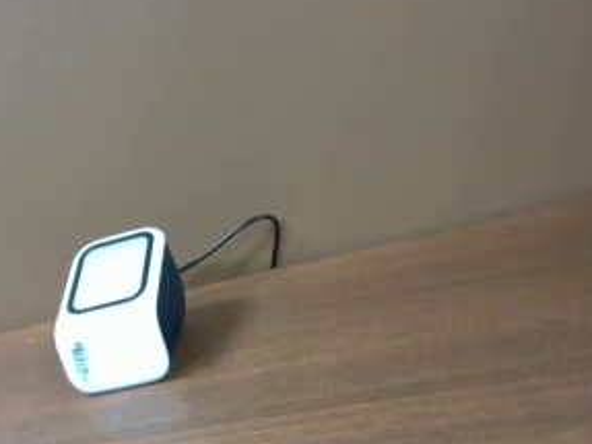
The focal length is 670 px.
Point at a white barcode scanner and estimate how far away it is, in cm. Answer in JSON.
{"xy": [122, 300], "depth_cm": 52.3}
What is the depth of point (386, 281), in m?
0.55
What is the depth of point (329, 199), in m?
0.62
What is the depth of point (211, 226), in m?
0.65
